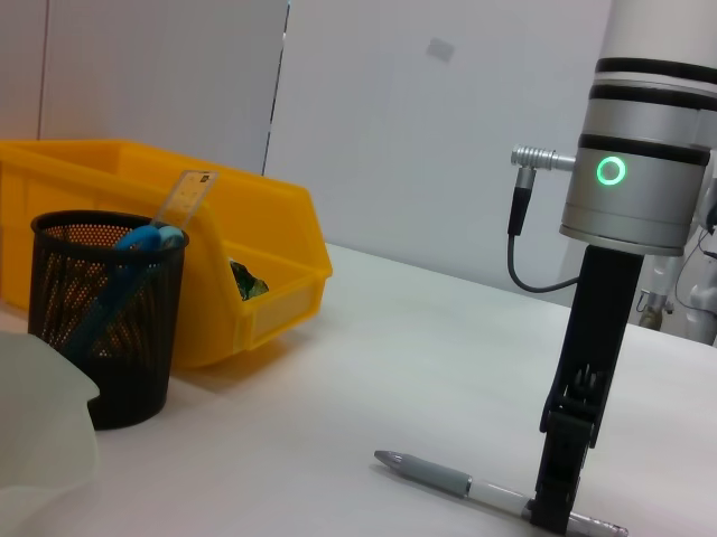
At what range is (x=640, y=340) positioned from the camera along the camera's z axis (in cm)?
74.8

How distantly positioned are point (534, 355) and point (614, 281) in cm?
33.5

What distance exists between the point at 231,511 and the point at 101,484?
0.212 ft

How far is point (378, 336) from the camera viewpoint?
0.605m

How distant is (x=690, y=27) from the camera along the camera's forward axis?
0.917 ft

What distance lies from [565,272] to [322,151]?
34.6 centimetres

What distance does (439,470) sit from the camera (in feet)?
1.254

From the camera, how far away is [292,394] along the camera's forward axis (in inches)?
18.30

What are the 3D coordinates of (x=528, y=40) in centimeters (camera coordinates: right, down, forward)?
(20.5, -26.8, 79.9)

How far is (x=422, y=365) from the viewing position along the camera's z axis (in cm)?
56.1

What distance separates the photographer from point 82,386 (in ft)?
1.036

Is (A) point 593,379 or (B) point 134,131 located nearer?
(A) point 593,379

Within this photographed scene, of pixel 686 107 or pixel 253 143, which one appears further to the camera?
pixel 253 143

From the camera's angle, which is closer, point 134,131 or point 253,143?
point 134,131

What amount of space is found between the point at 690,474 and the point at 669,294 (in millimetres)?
1874

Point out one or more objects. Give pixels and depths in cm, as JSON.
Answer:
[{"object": "pen", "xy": [441, 478], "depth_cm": 37.9}, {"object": "ruler", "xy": [186, 198], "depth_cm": 37.6}]

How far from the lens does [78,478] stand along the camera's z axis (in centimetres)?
28.0

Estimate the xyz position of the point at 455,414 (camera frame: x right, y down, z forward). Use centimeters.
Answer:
(7.4, 10.2, 48.5)
